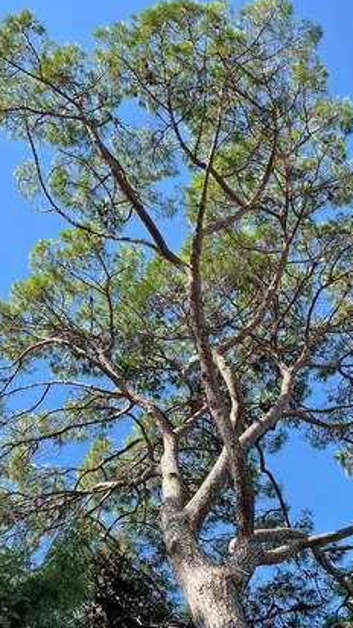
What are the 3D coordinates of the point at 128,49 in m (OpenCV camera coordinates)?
(-0.45, -2.48, 6.78)

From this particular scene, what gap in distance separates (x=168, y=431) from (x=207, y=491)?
116 cm

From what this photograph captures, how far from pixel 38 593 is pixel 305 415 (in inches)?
155

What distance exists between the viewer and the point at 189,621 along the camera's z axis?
6.57 meters

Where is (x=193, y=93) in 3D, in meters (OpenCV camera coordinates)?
(0.17, -2.09, 6.82)

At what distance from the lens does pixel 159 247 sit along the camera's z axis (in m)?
6.21

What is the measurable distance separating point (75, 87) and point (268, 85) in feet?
5.98

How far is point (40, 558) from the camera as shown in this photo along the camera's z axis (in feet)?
16.4

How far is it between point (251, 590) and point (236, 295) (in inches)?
124

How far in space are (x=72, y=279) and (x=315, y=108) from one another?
10.2 feet

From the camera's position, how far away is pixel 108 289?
7622mm

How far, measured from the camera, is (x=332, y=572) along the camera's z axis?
20.1 ft

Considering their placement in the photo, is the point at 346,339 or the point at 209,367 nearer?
the point at 209,367

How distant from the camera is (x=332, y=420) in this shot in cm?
793

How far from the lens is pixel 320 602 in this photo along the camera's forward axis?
6.99 meters

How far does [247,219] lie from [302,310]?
1.23 m

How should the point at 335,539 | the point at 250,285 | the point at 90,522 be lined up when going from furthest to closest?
1. the point at 250,285
2. the point at 90,522
3. the point at 335,539

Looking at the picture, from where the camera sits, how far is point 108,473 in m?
8.30

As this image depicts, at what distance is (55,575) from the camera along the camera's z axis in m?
4.30

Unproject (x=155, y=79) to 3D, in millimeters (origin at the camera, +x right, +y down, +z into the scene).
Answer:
(-193, -2188, 6741)

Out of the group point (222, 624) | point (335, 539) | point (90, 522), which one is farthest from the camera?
point (90, 522)

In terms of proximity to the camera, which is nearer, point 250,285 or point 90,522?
point 90,522

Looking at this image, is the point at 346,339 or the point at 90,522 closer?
the point at 90,522
